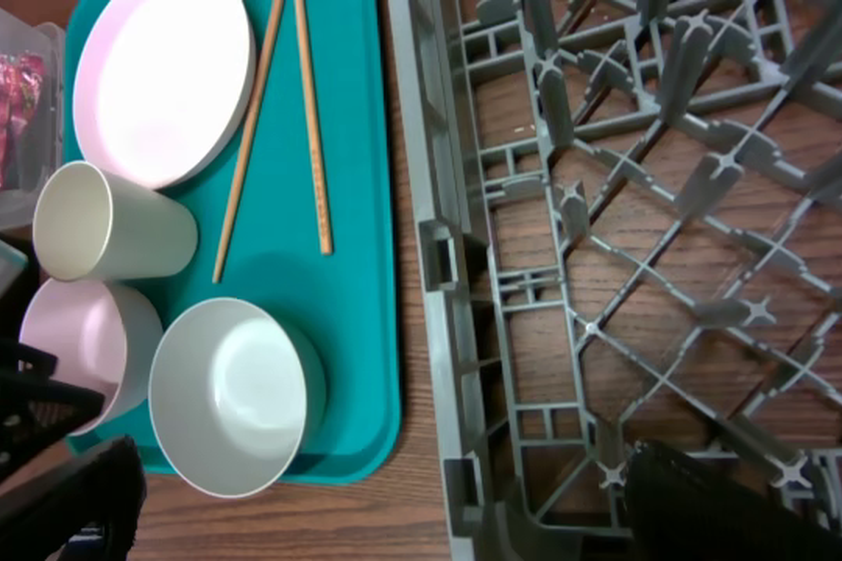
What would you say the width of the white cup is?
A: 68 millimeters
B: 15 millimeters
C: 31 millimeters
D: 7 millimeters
A
